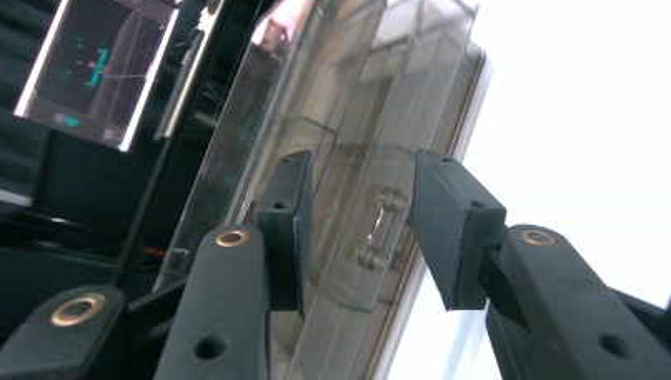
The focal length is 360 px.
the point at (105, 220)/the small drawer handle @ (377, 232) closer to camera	the small drawer handle @ (377, 232)
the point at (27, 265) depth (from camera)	1.02 m
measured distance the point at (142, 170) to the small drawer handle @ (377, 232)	1.47 m
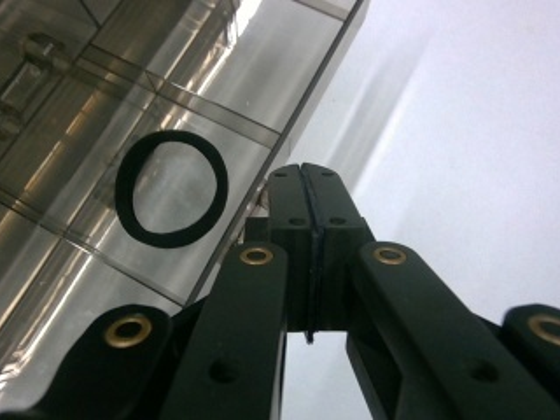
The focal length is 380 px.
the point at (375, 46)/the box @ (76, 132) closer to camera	the box @ (76, 132)
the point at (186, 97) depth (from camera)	0.20 m
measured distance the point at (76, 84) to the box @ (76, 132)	0.02 m
